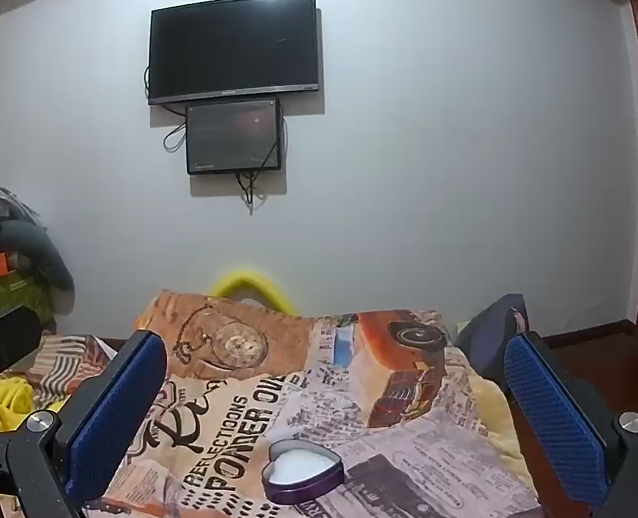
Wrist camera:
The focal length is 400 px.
Seen from the camera, the spot at (256, 171) lies at a depth of 1.62 metres.
Seen from the camera, the spot at (557, 13) lies at a depth of 1.45 metres.
The camera is separated from the spot at (270, 164) by 1.55 metres.
